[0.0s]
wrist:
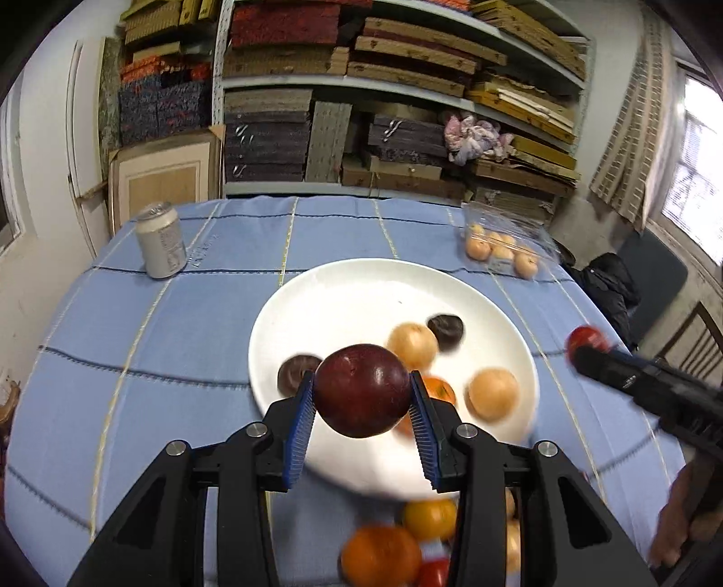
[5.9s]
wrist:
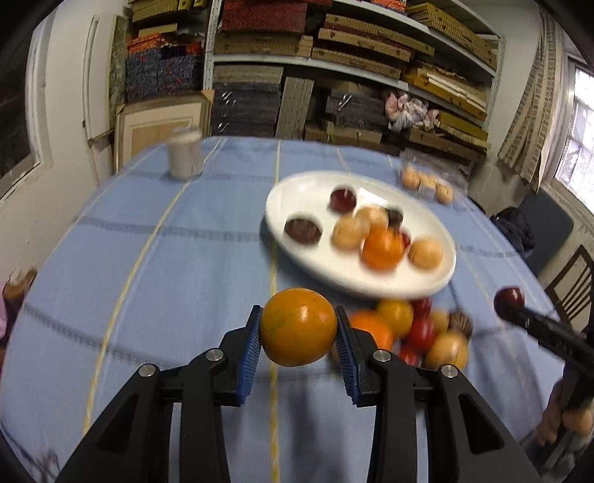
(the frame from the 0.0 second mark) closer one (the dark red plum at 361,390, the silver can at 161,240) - the dark red plum
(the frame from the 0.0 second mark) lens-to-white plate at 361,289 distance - 312 mm
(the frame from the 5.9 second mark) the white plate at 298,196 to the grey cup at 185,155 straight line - 211 mm
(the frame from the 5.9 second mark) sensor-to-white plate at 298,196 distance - 334 mm
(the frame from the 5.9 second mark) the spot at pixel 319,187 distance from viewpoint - 362 mm
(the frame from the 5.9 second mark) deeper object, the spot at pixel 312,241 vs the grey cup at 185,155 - the grey cup at 185,155
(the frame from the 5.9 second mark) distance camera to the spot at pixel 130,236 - 246 mm
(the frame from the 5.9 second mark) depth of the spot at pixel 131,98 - 992 mm
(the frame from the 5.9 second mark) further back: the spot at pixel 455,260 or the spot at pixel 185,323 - the spot at pixel 455,260
